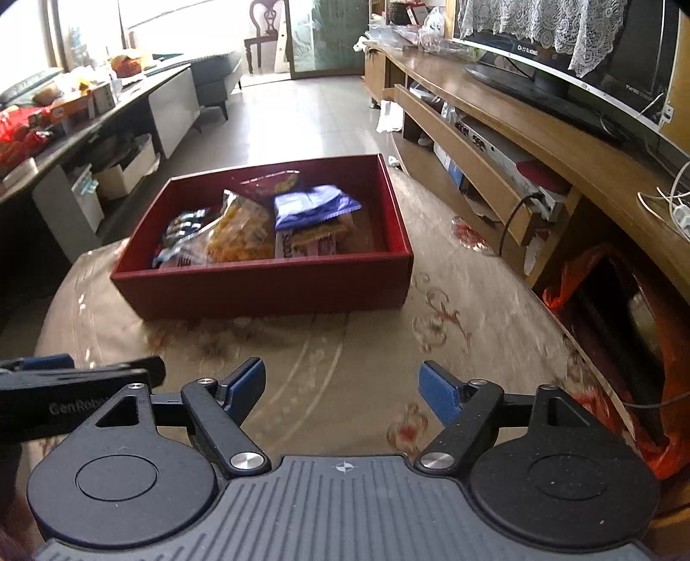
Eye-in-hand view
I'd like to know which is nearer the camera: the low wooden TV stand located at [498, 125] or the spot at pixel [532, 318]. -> The spot at pixel [532, 318] is nearer.
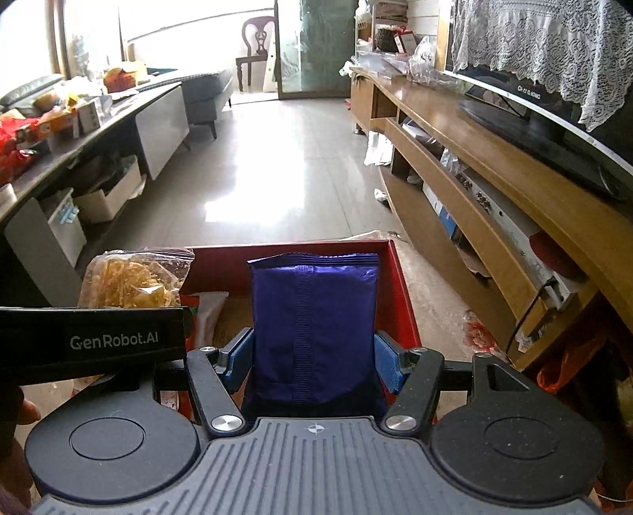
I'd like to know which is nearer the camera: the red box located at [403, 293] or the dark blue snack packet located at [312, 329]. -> The dark blue snack packet is nearer.
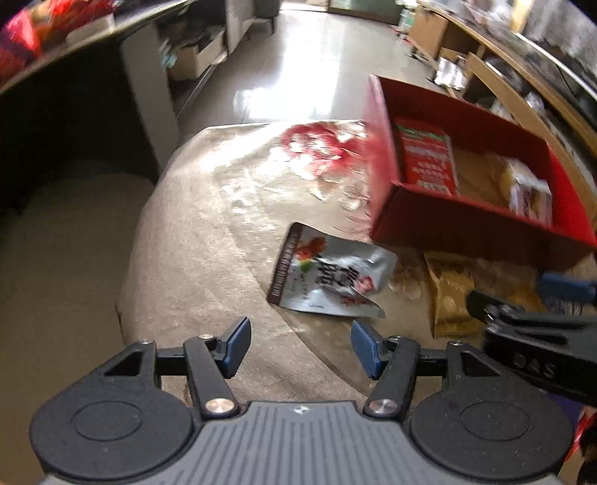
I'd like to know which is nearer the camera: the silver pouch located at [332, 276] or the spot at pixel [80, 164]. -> The silver pouch located at [332, 276] is nearer.
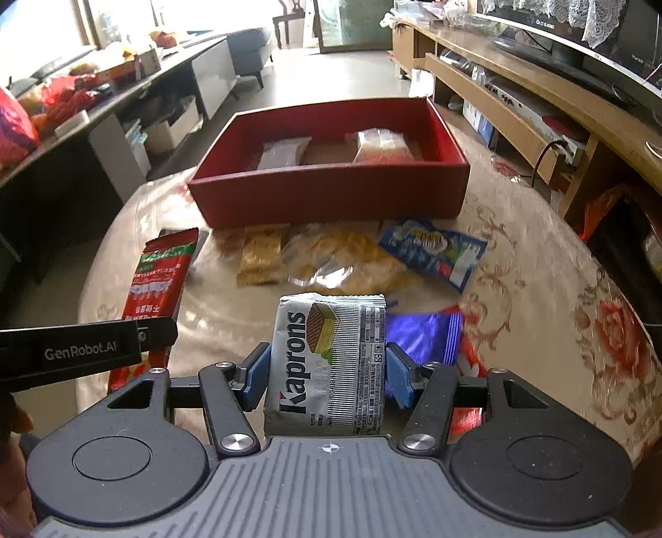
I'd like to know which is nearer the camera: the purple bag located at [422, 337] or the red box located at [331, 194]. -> The purple bag is nearer.
